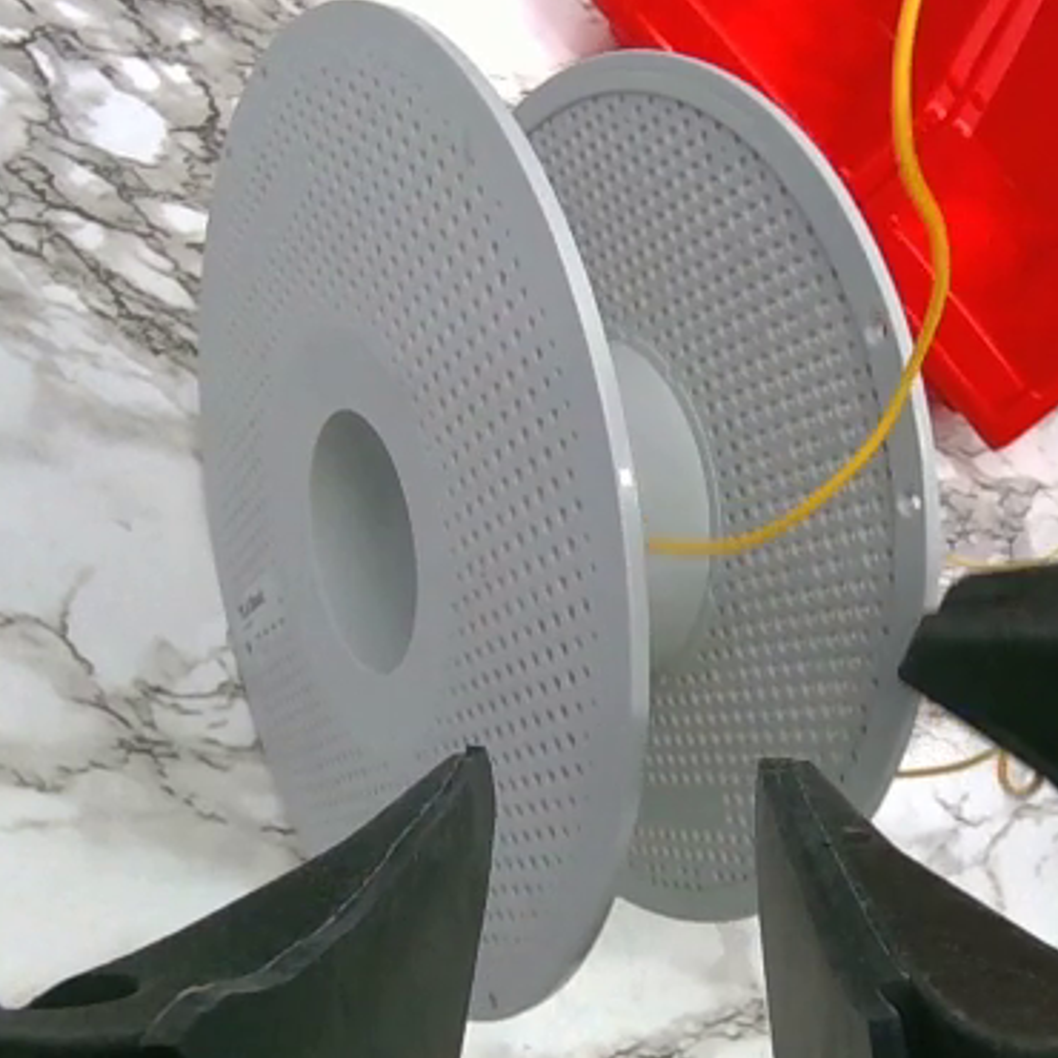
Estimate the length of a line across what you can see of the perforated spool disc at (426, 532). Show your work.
Actual size ≈ 17.7 cm
Endpoints: (328, 7), (517, 1011)
Apparent size = √((517 − 328)² + (1011 − 7)²) = 1022 px
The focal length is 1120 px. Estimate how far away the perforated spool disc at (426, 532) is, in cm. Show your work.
Distance = focal length × actual size / apparent size = 1120 × 17.7 / 1022 = 19.4 cm
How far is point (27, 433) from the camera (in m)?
0.291
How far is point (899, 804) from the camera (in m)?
0.448
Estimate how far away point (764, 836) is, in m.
0.134
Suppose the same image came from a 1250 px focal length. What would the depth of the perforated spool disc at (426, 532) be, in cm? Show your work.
Distance = focal length × actual size / apparent size = 1250 × 17.7 / 1022 = 21.6 cm
